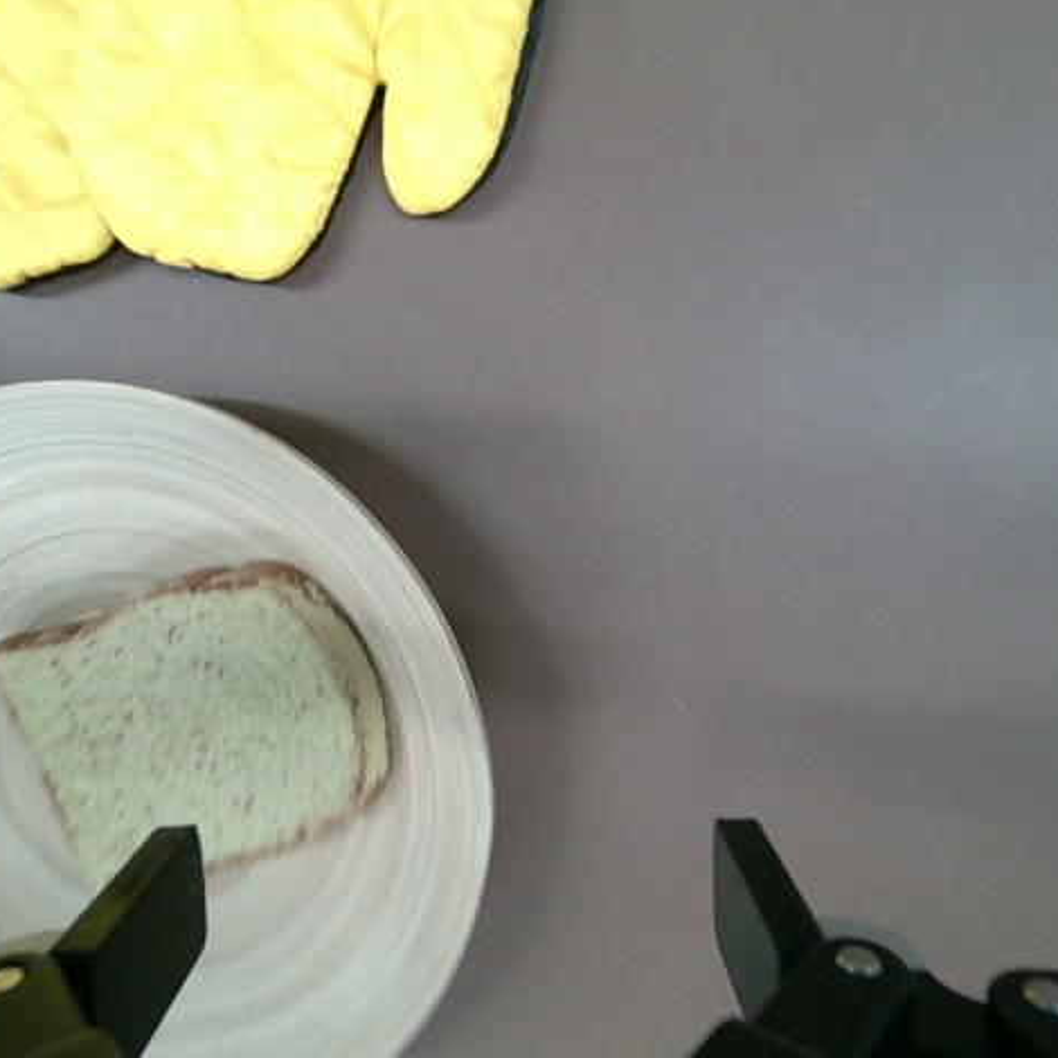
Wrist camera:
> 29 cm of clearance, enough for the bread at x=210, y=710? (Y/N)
Y
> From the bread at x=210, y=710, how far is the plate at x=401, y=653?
7.4 cm
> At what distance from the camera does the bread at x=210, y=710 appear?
31.1 cm
